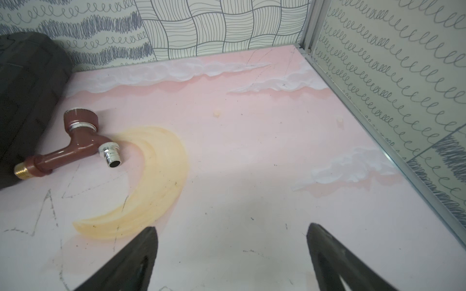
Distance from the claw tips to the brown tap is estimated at 234 mm.
